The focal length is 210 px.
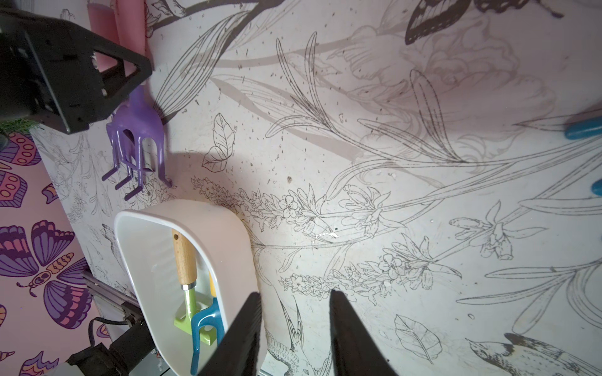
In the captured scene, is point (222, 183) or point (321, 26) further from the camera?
point (222, 183)

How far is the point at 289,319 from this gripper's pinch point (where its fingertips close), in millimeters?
192

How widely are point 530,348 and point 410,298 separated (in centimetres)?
7.8

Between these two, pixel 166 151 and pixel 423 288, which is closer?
pixel 423 288

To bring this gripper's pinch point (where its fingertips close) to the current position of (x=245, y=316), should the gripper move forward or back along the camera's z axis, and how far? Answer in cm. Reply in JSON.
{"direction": "back", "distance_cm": 1.8}

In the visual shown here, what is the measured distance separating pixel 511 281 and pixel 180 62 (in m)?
0.324

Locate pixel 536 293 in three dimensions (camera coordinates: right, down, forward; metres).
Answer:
(0.159, 0.067, 0.139)

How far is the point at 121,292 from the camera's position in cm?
50.0

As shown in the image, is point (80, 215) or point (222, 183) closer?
point (222, 183)

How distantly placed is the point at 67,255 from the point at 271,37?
0.774 m

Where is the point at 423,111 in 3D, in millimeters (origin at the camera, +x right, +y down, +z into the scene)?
(83, -44, 137)

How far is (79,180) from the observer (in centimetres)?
41.6

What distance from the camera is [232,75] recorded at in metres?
0.191

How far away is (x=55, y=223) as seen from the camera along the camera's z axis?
0.546 m

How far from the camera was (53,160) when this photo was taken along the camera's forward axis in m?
0.441

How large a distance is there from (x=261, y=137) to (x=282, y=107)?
33 mm

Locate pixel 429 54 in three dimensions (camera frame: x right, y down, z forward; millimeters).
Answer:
(81, -73, 127)

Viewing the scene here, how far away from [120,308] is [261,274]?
20.78 inches

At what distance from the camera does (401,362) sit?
0.204m

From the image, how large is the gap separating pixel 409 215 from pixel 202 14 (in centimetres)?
23.4

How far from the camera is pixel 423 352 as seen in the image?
19.0cm

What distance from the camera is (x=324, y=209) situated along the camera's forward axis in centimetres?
19.1

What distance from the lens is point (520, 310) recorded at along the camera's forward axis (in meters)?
0.146

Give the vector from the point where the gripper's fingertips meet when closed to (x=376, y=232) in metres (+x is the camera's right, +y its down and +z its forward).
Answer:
(0.066, -0.014, 0.080)

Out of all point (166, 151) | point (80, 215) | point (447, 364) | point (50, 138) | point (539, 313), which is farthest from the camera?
point (80, 215)

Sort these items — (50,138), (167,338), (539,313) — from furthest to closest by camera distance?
(50,138) → (167,338) → (539,313)

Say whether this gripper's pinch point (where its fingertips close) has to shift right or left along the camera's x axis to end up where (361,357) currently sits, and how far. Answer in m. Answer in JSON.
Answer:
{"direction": "right", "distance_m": 0.018}
